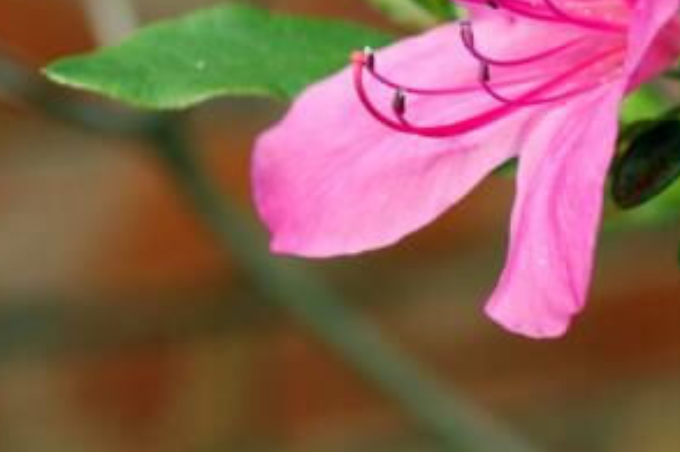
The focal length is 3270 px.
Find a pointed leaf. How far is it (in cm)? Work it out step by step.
Pixel: (216, 59)
Edges: (47, 75), (386, 38)
Size in pixels = √((386 − 47)² + (75 − 38)²) = 341 px
True size ≈ 2.9 cm
Depth = focal length × true size / size in pixels = 3270 × 2.9 / 341 = 27.8 cm
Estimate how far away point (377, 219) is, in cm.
26.7
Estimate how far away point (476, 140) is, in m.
0.275
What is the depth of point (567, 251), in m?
0.253
